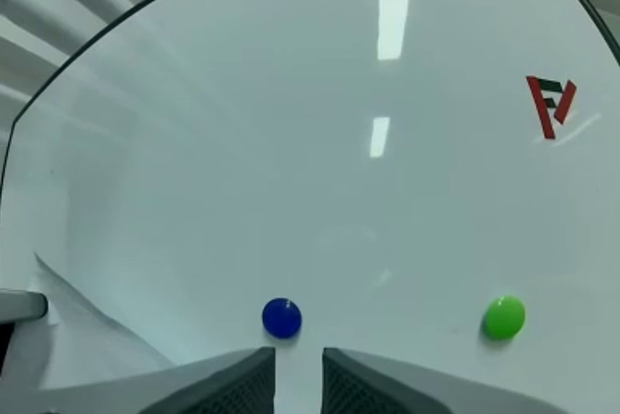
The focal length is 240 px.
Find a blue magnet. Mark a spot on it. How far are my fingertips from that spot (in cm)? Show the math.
Where the fingertips would meet: at (280, 339), depth ≈ 10.7 cm
Blue magnet: at (281, 319), depth ≈ 16.4 cm
Ahead = object depth - fingertip depth = 16.4 - 10.7 = 5.7 cm
Right of the fingertips ≈ -0.3 cm
Down from the fingertips ≈ 1.4 cm
Straight-line distance = √(ahead² + right² + down²) = √(5.7² + (-0.3)² + 1.4²) = 5.9 cm
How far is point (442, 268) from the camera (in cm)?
14.3
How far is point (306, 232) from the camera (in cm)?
16.9
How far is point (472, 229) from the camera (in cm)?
13.9
